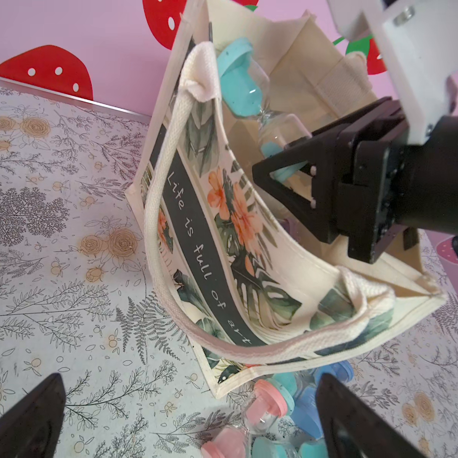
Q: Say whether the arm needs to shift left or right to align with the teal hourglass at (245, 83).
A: Right.
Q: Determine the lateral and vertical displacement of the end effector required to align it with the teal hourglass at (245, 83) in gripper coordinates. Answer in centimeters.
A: Right 4.3 cm / up 9.8 cm.
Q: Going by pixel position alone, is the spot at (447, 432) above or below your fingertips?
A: Below.
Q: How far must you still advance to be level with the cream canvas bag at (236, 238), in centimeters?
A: 9.8 cm.
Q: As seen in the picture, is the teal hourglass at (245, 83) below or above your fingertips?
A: Above.
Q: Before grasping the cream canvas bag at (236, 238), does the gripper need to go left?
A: No.
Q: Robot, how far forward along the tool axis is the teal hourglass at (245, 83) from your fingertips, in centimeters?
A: 18.2 cm.
